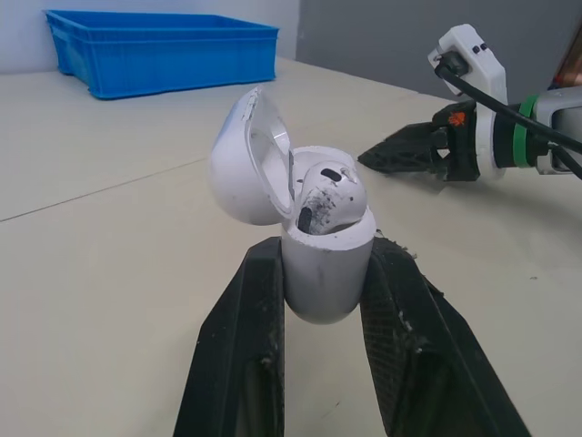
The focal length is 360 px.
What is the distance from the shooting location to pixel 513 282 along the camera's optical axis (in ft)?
0.744

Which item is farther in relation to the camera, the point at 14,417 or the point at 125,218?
the point at 125,218

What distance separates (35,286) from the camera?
19.1 cm

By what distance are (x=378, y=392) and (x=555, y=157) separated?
0.273m

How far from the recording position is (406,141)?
1.020 ft

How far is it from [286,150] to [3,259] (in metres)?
0.213

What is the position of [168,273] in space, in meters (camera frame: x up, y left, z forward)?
(-0.032, 0.072, 0.207)

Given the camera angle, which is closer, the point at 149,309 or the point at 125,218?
the point at 149,309

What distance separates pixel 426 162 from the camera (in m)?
0.303

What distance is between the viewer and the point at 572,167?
252mm

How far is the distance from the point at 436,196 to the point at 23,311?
0.305 m

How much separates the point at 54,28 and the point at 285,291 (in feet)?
1.988

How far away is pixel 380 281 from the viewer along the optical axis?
0.070m

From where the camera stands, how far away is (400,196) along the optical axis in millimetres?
308

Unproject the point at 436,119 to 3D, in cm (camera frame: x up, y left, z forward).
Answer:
(8.4, -12.2, 29.7)

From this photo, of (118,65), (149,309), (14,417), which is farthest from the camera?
(118,65)

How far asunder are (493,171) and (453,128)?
0.047 m

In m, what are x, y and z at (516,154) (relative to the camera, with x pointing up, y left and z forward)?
(0.050, -0.171, 0.269)

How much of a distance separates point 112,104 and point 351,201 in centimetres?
48.6

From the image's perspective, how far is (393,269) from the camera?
71mm

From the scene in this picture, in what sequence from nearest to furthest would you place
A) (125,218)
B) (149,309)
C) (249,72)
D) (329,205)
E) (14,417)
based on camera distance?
(329,205) < (14,417) < (149,309) < (125,218) < (249,72)

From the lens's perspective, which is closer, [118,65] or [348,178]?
[348,178]

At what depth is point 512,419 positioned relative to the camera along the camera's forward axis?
0.052 m
